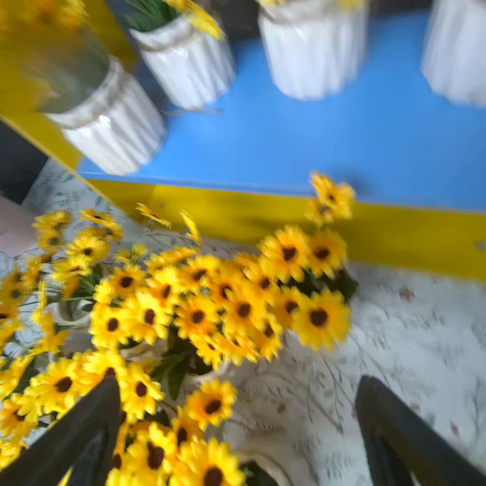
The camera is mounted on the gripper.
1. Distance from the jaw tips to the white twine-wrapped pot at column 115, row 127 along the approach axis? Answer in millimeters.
About 227mm
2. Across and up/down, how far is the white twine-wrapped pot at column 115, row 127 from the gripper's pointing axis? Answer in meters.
0.130m left and 0.058m up
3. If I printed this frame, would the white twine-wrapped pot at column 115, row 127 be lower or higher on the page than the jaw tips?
Higher
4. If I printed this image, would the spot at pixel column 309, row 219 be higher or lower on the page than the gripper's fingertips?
Higher
